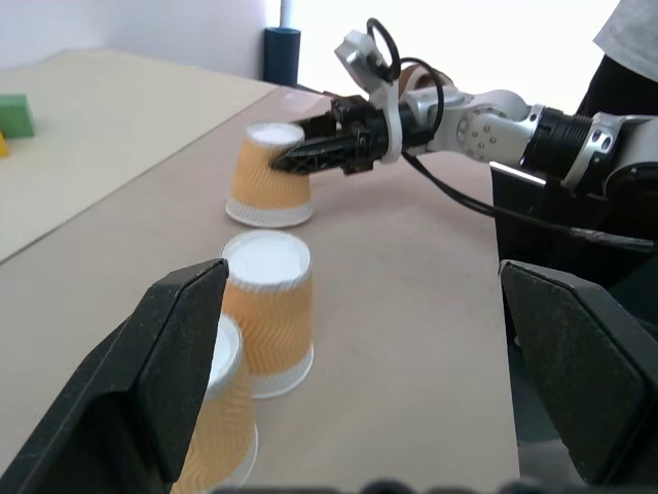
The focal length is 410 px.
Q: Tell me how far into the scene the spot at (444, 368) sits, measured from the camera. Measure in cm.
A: 28.0 cm, roughly.
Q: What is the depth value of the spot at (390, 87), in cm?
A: The camera is 35.0 cm from the spot at (390, 87).
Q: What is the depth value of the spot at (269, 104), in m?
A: 0.679 m.
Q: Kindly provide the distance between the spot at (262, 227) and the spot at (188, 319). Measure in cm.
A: About 30.8 cm apart.
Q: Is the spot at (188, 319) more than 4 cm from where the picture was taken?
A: yes
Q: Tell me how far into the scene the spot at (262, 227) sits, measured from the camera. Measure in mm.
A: The camera is 380 mm from the spot at (262, 227).
